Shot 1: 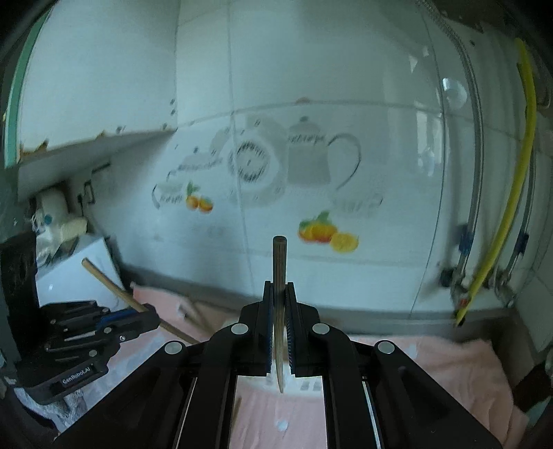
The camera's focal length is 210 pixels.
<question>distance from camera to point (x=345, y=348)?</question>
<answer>about 2.7 in</answer>
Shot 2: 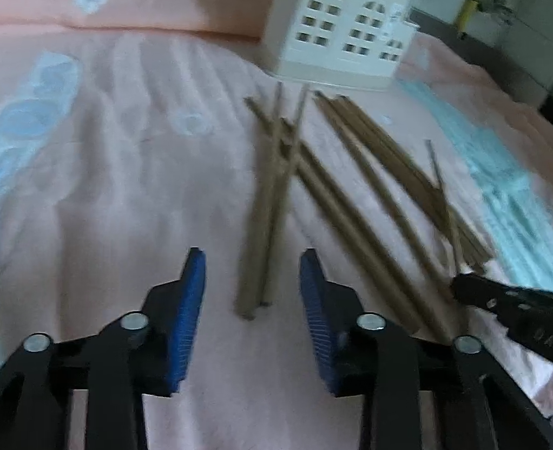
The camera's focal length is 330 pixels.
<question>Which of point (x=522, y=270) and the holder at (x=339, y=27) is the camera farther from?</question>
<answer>the holder at (x=339, y=27)</answer>
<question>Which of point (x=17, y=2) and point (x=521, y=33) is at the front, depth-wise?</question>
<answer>point (x=17, y=2)</answer>
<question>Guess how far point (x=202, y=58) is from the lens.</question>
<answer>about 12.7 in</answer>
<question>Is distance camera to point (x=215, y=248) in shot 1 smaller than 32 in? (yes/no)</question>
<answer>yes</answer>
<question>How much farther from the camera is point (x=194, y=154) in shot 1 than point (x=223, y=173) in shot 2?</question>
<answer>5.2 in</answer>
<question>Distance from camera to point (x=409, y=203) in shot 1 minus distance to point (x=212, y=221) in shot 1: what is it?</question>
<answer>about -5.0 in</answer>
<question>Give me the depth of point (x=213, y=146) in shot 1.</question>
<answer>about 13.2 in</answer>
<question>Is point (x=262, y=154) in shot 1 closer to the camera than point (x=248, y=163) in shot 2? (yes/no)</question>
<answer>no</answer>
